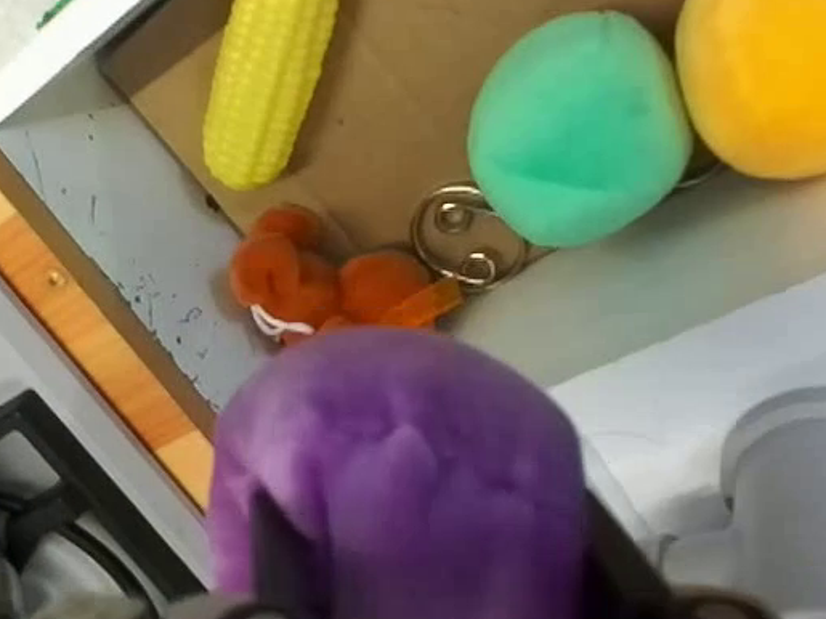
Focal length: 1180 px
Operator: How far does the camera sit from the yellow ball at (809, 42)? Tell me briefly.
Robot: Roughly 0.316 m.
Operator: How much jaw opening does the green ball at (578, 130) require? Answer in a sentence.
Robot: I'd put it at 0.067 m.
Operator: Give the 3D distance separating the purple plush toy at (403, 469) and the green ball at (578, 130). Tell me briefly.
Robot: approx 0.243 m
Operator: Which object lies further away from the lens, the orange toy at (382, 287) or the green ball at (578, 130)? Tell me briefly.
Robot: Farther: the orange toy
